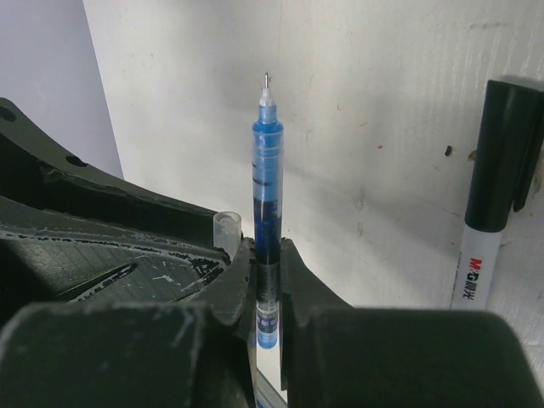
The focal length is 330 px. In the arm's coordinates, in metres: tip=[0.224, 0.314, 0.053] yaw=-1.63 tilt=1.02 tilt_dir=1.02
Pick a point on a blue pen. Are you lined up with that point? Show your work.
Blue pen: at (267, 127)
Where the gripper would land if it went straight down: (270, 245)
Gap right in the picture ≈ 0.027 m
Gap up in the picture ≈ 0.061 m
Picture right, in the arm's axes = (cos(yaw), sin(yaw)) = (cos(-1.63), sin(-1.63)) = (-0.059, -0.998)
Picture up, in the arm's axes = (-sin(yaw), cos(yaw)) = (0.998, -0.059)
Move = gap right * picture right + gap up * picture up = 0.027 * (-0.059, -0.998) + 0.061 * (0.998, -0.059) = (0.059, -0.031) m
New position = tip + move = (0.224, 0.314) + (0.059, -0.031) = (0.283, 0.283) m
Distance to move = sqrt(0.059^2 + (-0.031)^2) = 0.067 m
Lined up (within 0.02 m)? 0.067 >= 0.02, so no
